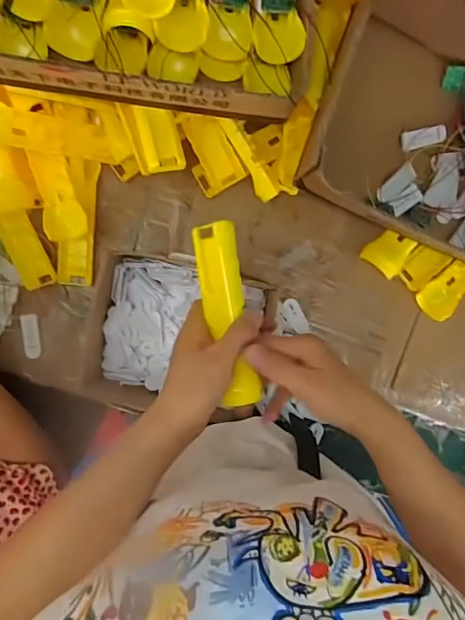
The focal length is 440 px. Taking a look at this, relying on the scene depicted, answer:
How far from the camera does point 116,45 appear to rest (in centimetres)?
43.4

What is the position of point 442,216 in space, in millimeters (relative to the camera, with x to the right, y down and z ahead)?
(247, -110, 521)

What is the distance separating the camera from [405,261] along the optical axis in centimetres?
57.9

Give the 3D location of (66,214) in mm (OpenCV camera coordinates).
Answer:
(-197, -113, 527)

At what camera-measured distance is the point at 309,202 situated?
1.870 ft

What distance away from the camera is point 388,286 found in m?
0.58

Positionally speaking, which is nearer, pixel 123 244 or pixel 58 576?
pixel 58 576

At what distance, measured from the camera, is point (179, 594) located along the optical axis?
0.20 m

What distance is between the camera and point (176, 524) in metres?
0.26

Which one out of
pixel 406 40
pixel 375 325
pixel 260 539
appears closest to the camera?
pixel 260 539

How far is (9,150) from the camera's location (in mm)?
503

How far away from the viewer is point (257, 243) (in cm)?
58.1

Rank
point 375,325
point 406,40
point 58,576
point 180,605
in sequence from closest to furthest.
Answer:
point 180,605
point 58,576
point 406,40
point 375,325

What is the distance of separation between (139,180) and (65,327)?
0.21m

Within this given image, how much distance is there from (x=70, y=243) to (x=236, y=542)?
0.43 metres

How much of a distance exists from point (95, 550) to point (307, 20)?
49.4cm

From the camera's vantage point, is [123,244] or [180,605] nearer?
[180,605]

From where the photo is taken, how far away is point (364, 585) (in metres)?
0.22

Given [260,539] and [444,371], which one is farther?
[444,371]

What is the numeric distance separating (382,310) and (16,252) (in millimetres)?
472

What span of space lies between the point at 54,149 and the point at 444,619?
53.6 cm

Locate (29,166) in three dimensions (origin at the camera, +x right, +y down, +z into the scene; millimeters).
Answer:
(-239, -169, 522)

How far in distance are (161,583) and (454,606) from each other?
0.14 meters
